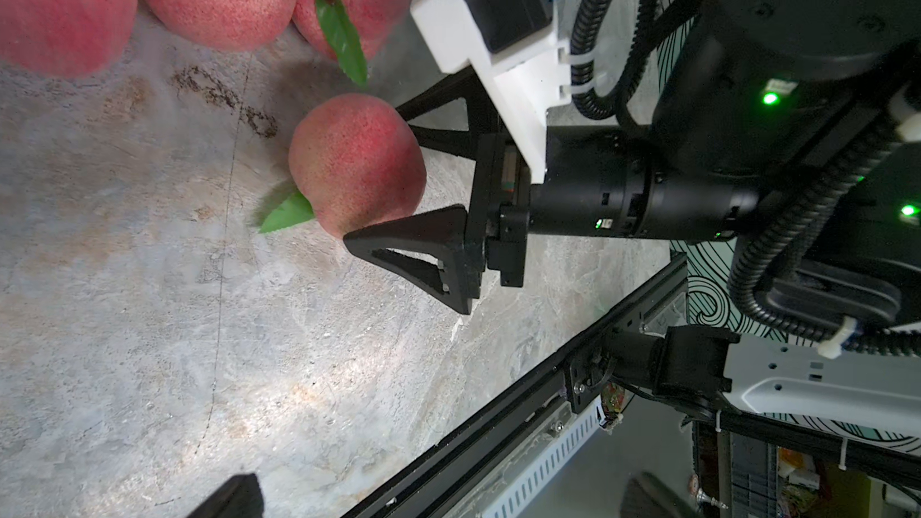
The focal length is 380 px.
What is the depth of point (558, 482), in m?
0.456
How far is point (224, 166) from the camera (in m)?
0.223
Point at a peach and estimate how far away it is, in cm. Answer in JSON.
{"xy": [357, 168], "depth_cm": 20.9}
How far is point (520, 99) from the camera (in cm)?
16.9
